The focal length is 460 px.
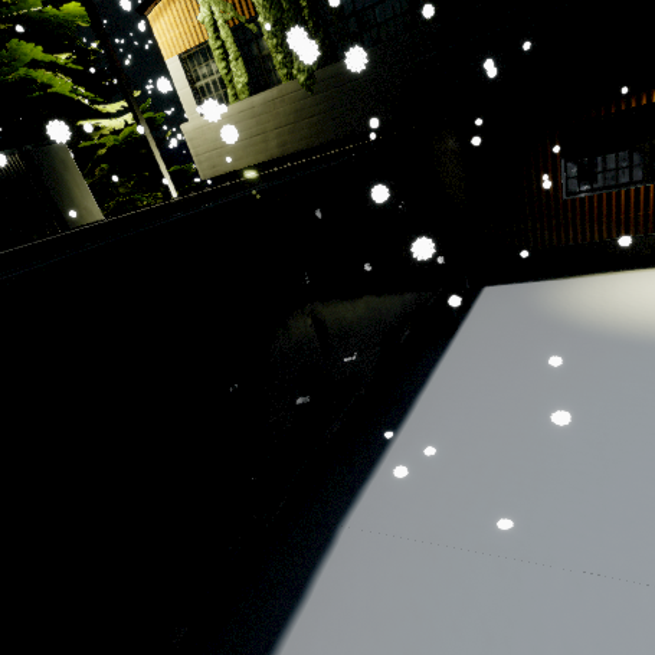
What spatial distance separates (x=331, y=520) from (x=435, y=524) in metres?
1.22

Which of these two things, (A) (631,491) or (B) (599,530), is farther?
(A) (631,491)

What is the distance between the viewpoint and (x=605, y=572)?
381 cm

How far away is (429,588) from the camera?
4161 millimetres

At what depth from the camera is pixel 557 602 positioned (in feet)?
12.1

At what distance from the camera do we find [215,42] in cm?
1197

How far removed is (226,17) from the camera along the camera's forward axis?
38.2 ft

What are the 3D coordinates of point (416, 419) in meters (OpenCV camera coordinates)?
(1.36, 1.42, 6.85)

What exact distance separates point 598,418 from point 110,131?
14874 millimetres

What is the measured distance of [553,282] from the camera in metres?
10.7

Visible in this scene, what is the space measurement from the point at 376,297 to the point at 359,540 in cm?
314

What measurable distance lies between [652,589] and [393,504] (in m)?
2.54

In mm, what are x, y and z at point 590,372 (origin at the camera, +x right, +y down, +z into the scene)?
(3993, 699, 6839)

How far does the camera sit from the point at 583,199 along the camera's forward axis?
10048mm

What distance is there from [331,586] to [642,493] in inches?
130

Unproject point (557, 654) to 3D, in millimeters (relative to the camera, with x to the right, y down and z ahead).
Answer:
(1805, 2560, 3359)

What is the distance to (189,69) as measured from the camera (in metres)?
12.9

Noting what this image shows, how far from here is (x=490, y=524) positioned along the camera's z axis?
15.2 feet

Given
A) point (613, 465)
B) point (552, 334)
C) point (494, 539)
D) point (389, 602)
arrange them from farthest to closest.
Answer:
point (552, 334) → point (613, 465) → point (494, 539) → point (389, 602)

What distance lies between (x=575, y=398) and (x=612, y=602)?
10.6 ft

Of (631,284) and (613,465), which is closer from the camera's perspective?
(613,465)

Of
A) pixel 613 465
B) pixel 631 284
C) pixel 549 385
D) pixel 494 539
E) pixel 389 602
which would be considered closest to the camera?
pixel 389 602

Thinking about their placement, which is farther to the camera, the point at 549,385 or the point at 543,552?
the point at 549,385
